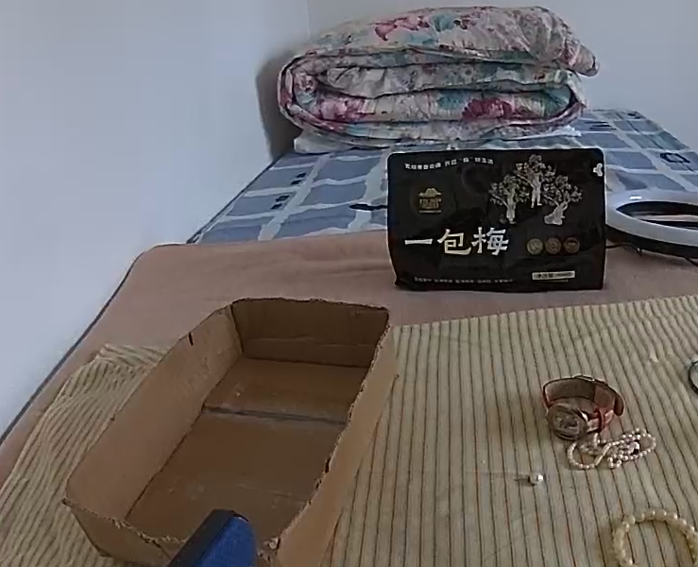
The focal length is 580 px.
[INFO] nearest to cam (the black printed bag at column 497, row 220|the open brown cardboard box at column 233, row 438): the open brown cardboard box
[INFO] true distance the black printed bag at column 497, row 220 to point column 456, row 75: 79.5 cm
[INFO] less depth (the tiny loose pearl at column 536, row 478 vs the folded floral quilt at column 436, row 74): the tiny loose pearl
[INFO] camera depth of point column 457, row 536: 33.3 cm
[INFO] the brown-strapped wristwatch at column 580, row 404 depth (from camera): 42.0 cm
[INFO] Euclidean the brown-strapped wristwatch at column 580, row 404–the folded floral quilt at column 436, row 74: 104.4 cm
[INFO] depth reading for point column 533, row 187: 59.0 cm
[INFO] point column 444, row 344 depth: 53.5 cm
